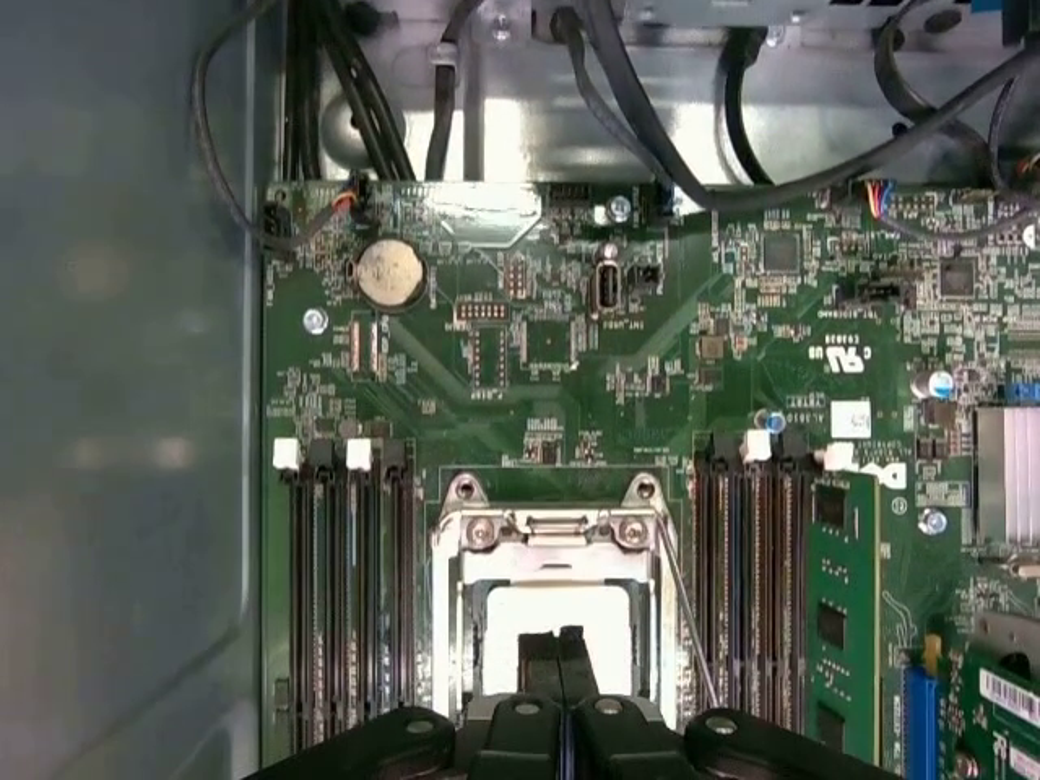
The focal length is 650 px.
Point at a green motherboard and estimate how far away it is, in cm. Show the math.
Location: (797, 364)
Edges: (263, 473), (999, 486)
Size in pixels = √((999 - 263)² + (486 - 473)²) = 736 px
Physical size ≈ 22.7 cm
Depth = focal length × physical size / size in pixels = 650 × 22.7 / 736 = 20.0 cm
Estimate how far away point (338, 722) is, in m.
0.195
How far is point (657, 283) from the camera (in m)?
0.199
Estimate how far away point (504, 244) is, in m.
0.201
